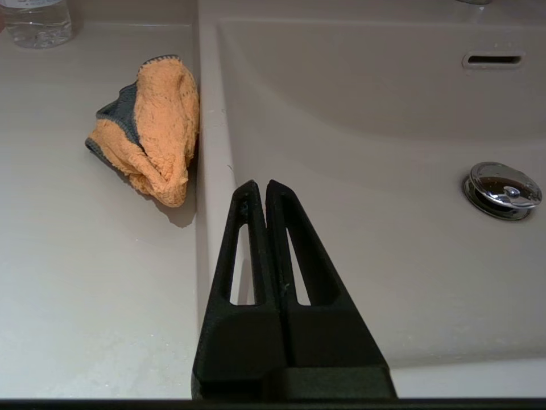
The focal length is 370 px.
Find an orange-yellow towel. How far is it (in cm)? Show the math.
Position in the image: (149, 128)
Edges: (124, 176), (197, 91)
Apparent span = √((197 − 124)² + (176 − 91)²) = 112 px
Real span ≈ 7.2 cm
Depth = focal length × real span / apparent span = 370 × 7.2 / 112 = 23.8 cm
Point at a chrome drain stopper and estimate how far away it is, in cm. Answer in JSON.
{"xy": [502, 189], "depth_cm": 30.9}
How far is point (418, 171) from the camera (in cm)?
34.4
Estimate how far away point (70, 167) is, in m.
0.28
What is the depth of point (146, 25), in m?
0.46
